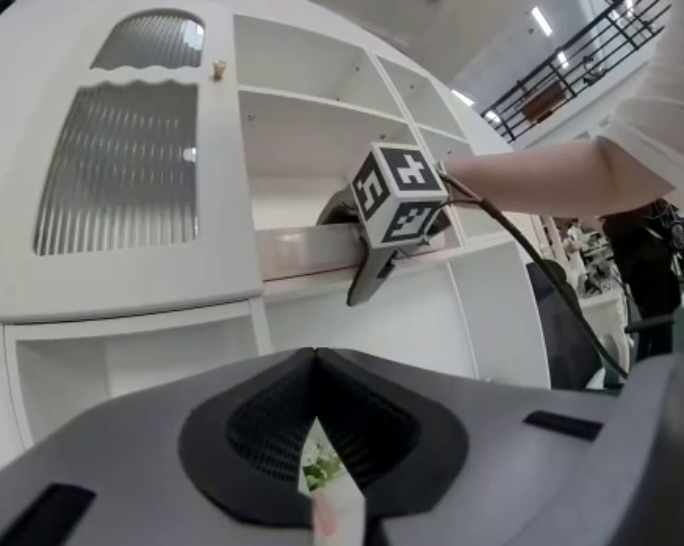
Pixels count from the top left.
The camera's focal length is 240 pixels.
Which is farther out, the point at (362,61) or the point at (451,85)? point at (451,85)
In this photo, does the point at (210,304) lie less than 30 cm from the point the shot was taken from? True or false? True
How far away from the viewer does the point at (456,55) sit? [centimeters] 321.1
I want to know how far the point at (446,235) is from the camera. [centimeters] 43.6
Is the point at (255,27) more remote from the camera than the point at (255,343)? True or false? True
